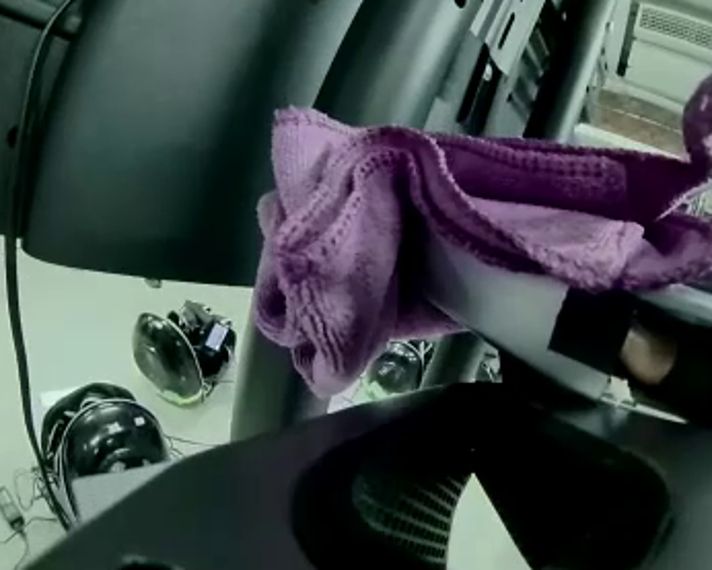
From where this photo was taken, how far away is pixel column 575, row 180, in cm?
7.1 cm

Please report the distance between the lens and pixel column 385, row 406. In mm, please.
72 mm

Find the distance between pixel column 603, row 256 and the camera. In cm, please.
5.7 cm

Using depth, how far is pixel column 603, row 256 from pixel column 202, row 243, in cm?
19.4 cm

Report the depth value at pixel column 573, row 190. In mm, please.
73 mm

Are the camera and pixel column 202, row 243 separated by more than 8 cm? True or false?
true

